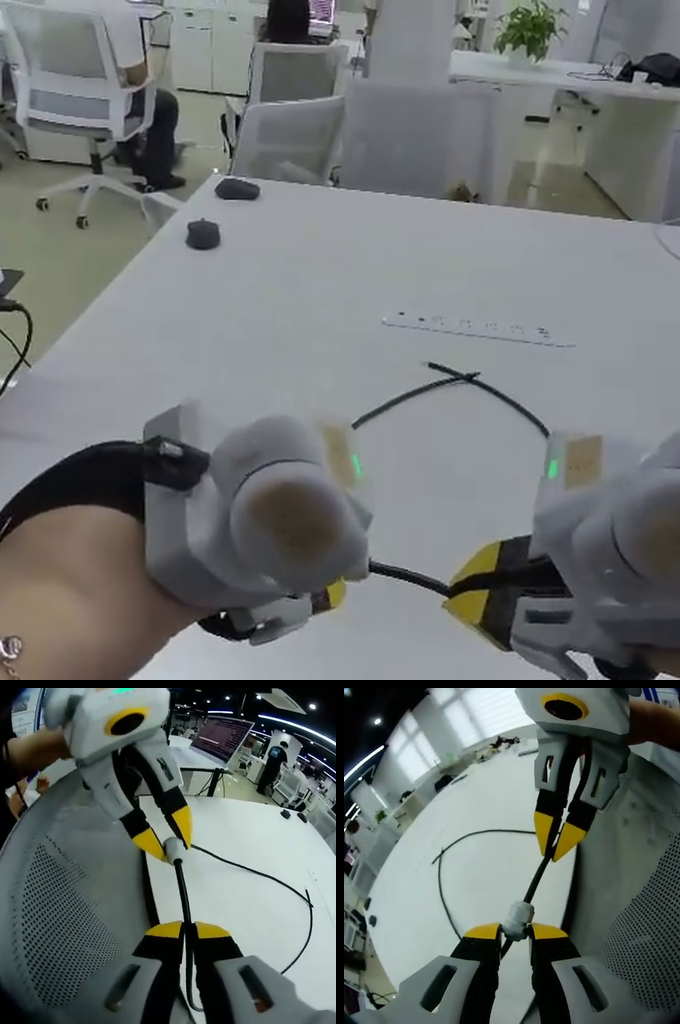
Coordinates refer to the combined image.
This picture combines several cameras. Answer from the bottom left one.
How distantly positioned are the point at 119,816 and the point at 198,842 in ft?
0.990

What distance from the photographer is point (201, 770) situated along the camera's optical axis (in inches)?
17.50

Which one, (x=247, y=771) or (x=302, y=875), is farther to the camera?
(x=247, y=771)

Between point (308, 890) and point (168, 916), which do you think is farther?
point (308, 890)

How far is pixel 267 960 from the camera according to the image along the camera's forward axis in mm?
198

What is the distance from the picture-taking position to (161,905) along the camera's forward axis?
0.274 metres

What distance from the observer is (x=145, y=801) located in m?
0.498

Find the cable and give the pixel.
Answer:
[254,871]

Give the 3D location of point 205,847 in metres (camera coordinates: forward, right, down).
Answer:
(0.384, 0.099, -0.022)

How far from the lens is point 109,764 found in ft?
0.325

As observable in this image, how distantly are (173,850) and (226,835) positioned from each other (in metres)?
0.345

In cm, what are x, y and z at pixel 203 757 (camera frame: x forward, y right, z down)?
(52.9, 13.7, -43.1)

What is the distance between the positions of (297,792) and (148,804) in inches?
100.82

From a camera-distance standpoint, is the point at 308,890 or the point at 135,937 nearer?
the point at 135,937

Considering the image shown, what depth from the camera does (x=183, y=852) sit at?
14.0cm

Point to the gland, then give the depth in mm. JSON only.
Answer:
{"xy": [174, 851], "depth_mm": 138}

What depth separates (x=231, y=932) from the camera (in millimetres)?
244

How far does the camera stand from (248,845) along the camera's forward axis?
41.2 centimetres

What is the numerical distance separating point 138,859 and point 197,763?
40.3 centimetres
